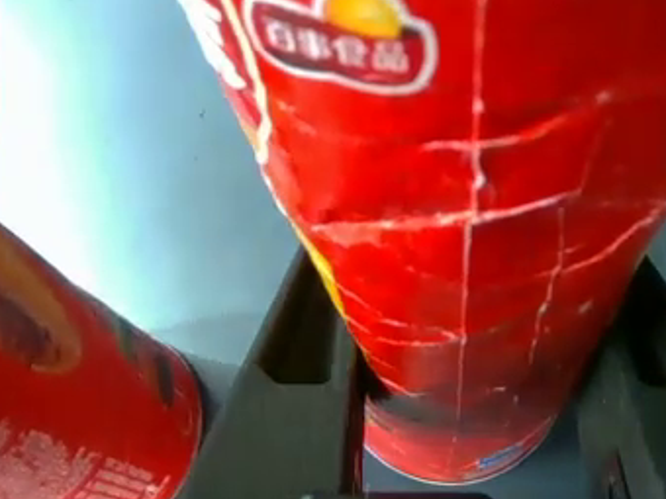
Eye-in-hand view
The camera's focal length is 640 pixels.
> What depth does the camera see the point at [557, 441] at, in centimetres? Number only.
17.7
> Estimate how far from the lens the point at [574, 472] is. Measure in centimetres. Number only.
17.3
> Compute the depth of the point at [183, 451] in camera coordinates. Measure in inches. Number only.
7.5
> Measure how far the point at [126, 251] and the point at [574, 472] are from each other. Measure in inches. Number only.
6.7
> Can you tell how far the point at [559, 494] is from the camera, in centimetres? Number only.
17.1
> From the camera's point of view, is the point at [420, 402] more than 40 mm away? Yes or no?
yes
